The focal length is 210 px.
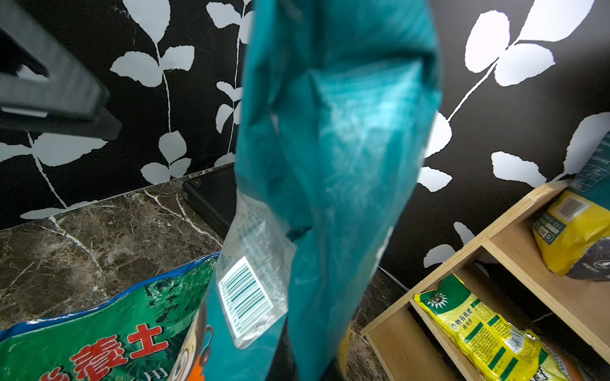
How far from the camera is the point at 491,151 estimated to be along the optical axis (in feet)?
1.392

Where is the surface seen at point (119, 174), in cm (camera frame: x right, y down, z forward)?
(-44.5, -5.0, 51.8)

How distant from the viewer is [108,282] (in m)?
0.365

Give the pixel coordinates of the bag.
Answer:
[329, 132]

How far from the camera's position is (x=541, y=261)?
0.924 ft

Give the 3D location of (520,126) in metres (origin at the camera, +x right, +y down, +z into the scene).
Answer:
(0.399, -0.120, 0.389)

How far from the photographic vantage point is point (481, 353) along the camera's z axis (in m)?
0.295

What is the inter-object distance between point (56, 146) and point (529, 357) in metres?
0.840

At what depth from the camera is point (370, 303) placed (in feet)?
1.732

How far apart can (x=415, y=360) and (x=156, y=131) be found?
0.644 metres

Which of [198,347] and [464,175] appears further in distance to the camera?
[464,175]

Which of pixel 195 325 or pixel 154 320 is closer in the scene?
pixel 195 325

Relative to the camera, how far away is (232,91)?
0.637 metres

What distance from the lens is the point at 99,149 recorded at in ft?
1.508

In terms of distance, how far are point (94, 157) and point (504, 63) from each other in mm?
821

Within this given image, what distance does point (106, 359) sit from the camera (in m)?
0.171

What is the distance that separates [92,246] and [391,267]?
2.302 feet

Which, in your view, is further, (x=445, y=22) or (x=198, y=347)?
(x=445, y=22)
